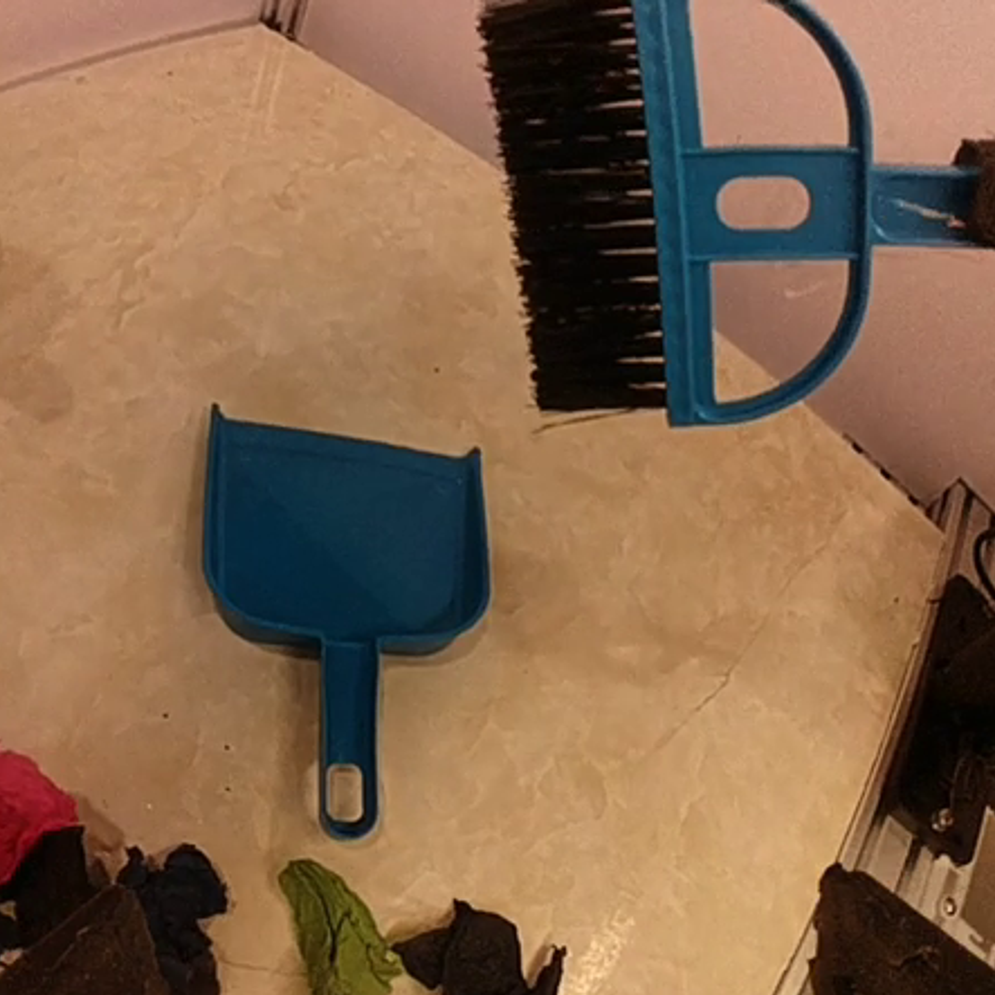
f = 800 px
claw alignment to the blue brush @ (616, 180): right: 2.8 cm and up: 8.7 cm
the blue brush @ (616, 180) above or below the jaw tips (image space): above
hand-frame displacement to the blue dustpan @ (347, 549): left: 5.4 cm, down: 6.2 cm and forward: 23.3 cm
